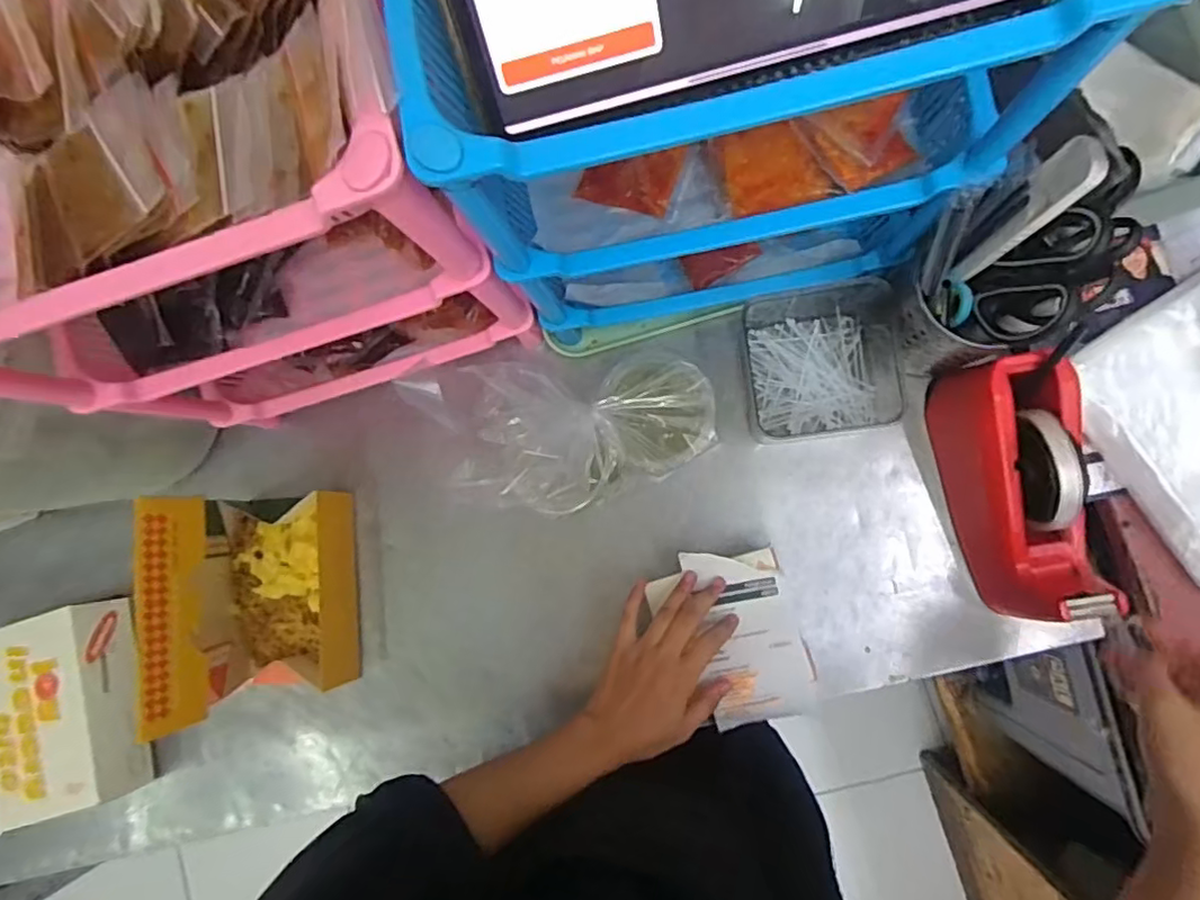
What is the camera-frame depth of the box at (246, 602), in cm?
52.6
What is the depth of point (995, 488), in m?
0.461
